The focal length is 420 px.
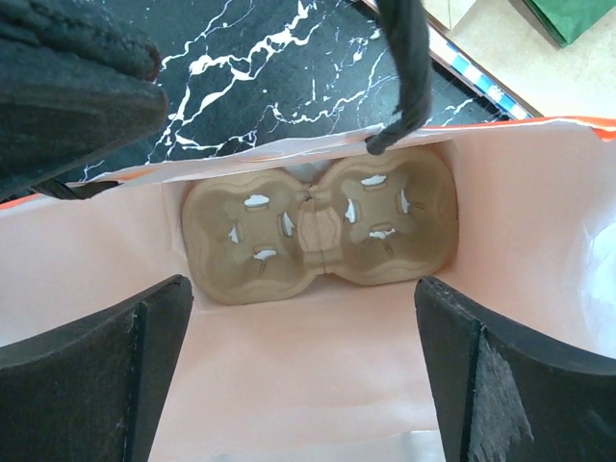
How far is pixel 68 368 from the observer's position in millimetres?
79

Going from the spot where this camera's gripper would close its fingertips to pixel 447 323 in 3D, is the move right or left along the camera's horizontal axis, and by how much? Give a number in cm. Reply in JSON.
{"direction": "right", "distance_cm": 4.1}

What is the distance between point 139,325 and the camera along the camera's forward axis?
0.110 meters

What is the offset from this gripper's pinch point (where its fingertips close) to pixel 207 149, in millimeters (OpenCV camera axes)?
(-85, -90, 217)

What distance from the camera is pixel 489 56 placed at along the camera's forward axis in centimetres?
30.0

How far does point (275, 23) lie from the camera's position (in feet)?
1.123

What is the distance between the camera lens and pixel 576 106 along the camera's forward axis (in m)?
0.293

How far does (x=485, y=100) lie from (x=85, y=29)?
343mm

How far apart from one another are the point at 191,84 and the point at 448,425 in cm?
33.2

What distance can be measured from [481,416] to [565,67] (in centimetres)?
29.5

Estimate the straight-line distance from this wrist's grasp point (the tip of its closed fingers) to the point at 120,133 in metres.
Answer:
0.092

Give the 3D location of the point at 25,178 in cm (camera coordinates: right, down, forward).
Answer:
(-4.3, -0.8, 6.4)

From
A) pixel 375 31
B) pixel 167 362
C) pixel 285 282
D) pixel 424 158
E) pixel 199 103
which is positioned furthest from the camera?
pixel 199 103

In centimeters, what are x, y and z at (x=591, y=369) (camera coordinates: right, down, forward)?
(4.4, 2.1, 6.2)

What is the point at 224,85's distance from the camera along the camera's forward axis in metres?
0.355

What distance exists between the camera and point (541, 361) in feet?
0.224

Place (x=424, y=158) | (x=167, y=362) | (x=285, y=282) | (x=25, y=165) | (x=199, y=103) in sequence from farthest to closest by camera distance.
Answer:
1. (x=199, y=103)
2. (x=285, y=282)
3. (x=424, y=158)
4. (x=167, y=362)
5. (x=25, y=165)

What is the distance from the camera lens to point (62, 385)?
7.7 centimetres

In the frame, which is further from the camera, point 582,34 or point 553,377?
point 582,34

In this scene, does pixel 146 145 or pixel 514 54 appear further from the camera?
pixel 146 145

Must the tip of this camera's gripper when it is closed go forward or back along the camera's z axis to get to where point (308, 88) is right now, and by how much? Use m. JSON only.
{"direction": "forward", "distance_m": 0.201}

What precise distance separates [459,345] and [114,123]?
3.54 inches

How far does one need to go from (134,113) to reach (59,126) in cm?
1.2

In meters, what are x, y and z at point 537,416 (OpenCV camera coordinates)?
(0.038, 0.031, 0.067)

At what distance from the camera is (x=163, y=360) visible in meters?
0.126

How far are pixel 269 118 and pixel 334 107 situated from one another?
56 millimetres

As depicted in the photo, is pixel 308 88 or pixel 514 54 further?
pixel 308 88
